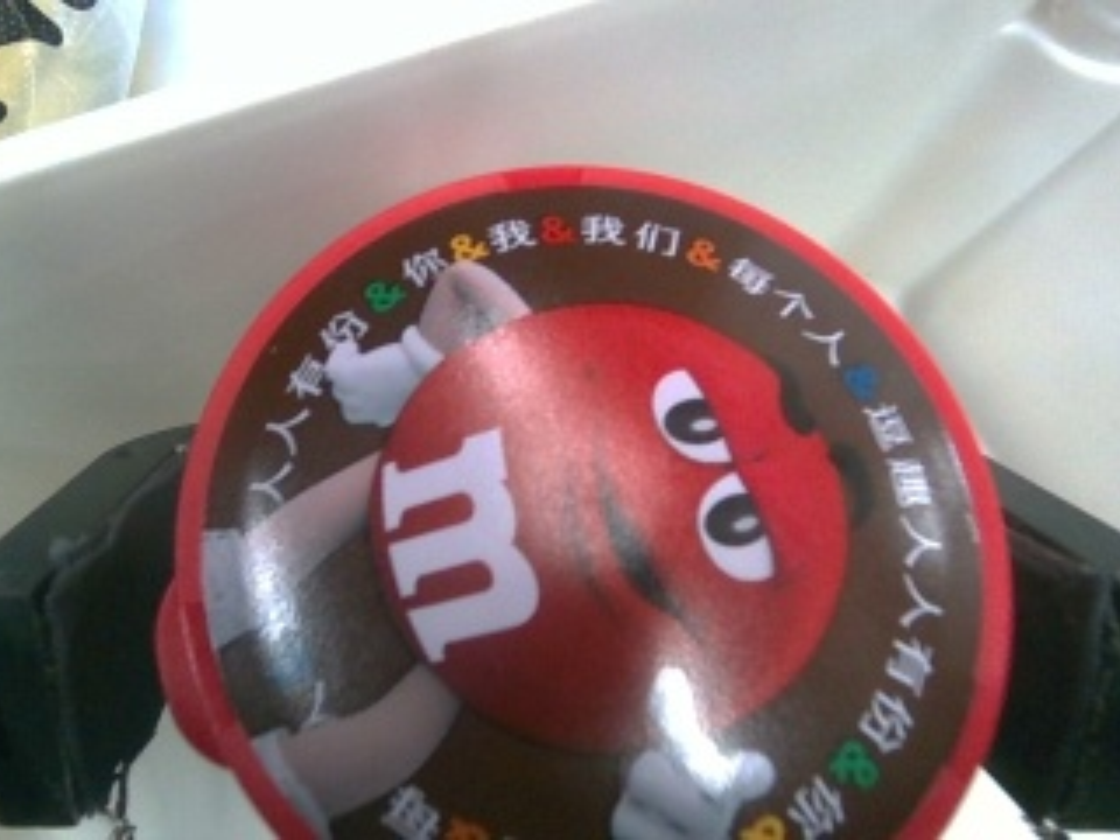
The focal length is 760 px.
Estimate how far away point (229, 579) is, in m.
0.057
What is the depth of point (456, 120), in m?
0.077
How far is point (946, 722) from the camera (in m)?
0.054
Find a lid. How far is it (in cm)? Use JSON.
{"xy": [593, 593], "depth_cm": 5.5}
